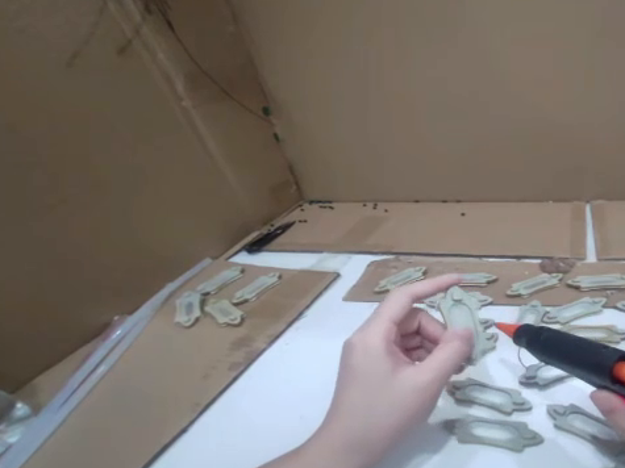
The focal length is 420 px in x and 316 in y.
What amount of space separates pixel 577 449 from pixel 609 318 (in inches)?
5.73

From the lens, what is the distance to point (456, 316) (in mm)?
230

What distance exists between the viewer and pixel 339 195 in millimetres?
710

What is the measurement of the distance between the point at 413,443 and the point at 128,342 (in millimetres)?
301

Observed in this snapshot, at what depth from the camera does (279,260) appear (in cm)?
55.8

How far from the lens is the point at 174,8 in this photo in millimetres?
520

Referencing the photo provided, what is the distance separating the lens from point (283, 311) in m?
0.439

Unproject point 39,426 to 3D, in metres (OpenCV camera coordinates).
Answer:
(-0.191, 0.193, 0.382)

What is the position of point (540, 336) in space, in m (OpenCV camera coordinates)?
(0.116, 0.072, 0.192)

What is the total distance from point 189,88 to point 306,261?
27.3 centimetres

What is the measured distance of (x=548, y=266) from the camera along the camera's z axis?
373mm

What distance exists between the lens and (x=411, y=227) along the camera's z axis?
1.784ft

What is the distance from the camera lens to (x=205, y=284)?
20.37 inches

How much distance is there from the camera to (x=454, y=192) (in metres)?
0.602

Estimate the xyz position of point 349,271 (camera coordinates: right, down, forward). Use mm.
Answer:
(41, 56, 482)
